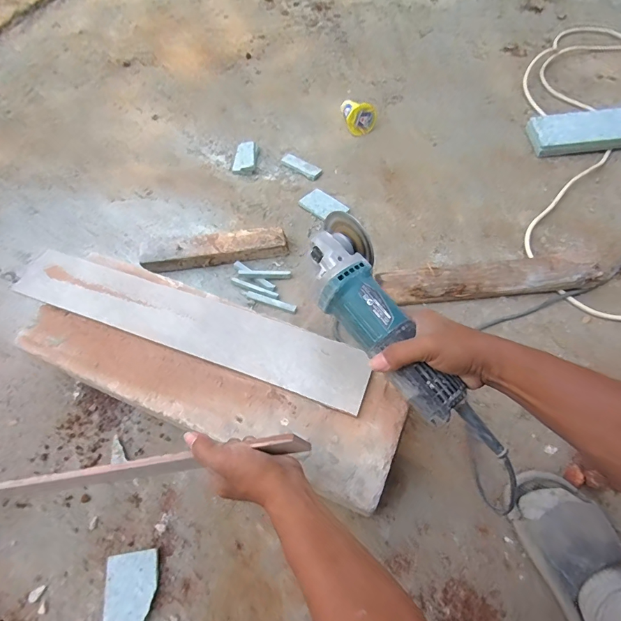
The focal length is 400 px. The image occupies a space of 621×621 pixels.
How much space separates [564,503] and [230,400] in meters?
0.478

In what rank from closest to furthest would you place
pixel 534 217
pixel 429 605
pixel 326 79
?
pixel 429 605 < pixel 534 217 < pixel 326 79

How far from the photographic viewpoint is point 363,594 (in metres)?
0.304

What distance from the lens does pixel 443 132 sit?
3.173ft

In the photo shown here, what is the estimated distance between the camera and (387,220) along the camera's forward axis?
0.851 meters

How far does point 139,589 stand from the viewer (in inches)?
21.07

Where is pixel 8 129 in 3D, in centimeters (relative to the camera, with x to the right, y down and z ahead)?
(-83.2, -49.8, 109.4)

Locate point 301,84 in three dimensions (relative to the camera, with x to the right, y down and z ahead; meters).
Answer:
(-0.027, -0.642, 1.131)

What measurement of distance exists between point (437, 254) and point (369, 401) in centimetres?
37.6

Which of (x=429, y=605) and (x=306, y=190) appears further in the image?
(x=306, y=190)

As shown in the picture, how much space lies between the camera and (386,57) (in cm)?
117.9

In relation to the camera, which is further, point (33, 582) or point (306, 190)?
point (306, 190)

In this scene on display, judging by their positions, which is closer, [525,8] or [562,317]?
[562,317]

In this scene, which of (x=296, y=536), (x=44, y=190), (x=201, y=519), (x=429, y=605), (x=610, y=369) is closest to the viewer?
(x=296, y=536)

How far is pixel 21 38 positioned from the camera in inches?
54.97

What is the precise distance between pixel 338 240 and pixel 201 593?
0.509 meters

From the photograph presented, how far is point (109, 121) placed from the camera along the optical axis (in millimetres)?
1085

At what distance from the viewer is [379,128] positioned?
1005 mm

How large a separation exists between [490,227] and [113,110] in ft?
3.436

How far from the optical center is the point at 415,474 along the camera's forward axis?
0.600 meters

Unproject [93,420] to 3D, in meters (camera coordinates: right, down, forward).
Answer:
(-0.362, 0.184, 0.665)

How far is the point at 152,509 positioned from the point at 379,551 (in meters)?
0.338

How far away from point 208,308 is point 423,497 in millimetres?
432
